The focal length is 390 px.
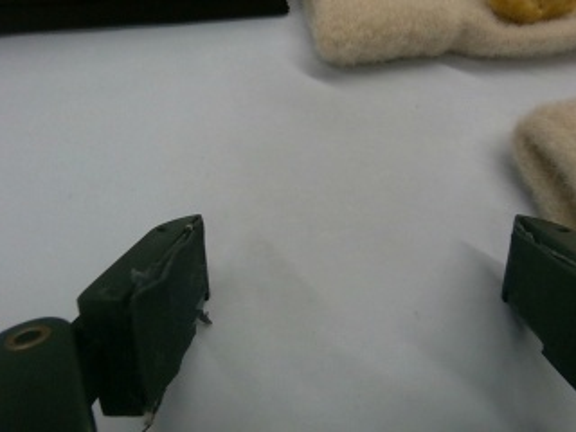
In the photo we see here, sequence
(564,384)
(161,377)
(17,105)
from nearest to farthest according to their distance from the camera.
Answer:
(161,377) < (564,384) < (17,105)

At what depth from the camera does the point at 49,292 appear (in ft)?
0.370

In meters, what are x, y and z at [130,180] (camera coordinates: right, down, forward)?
(-0.049, -0.011, 0.129)

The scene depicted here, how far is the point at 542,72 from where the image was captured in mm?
141

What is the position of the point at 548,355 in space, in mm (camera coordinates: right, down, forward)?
(51, 28, 72)

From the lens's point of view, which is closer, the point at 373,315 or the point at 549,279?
the point at 549,279

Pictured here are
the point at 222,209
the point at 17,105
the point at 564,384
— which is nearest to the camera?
the point at 564,384

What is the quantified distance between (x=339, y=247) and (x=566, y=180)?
0.064m

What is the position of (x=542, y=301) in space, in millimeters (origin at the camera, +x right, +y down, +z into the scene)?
(50, 17, 73)

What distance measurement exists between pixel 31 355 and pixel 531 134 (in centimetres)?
12.9

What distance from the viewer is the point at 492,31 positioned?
13.1 centimetres

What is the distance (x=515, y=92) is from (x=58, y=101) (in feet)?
0.546

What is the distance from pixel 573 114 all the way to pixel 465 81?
4.2 cm

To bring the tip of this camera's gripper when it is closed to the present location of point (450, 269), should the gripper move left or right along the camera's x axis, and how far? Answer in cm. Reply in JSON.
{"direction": "right", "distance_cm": 2.7}

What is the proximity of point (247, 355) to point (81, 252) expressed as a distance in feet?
0.188

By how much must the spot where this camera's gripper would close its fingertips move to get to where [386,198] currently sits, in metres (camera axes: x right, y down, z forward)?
(0.011, -0.012, 0.008)

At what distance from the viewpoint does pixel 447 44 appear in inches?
5.30

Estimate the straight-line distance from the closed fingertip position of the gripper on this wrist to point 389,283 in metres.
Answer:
0.016

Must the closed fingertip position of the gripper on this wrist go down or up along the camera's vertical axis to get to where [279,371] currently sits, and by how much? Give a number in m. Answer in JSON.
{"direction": "down", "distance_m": 0.032}

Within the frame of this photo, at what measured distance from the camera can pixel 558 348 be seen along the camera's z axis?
69 millimetres

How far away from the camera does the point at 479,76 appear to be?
0.141 m

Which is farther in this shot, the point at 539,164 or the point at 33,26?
the point at 33,26

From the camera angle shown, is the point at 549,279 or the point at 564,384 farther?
the point at 564,384

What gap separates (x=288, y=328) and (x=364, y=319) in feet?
0.066

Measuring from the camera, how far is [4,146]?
0.456 feet

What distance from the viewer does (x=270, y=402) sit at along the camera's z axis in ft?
0.311

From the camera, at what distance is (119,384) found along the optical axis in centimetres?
6.5
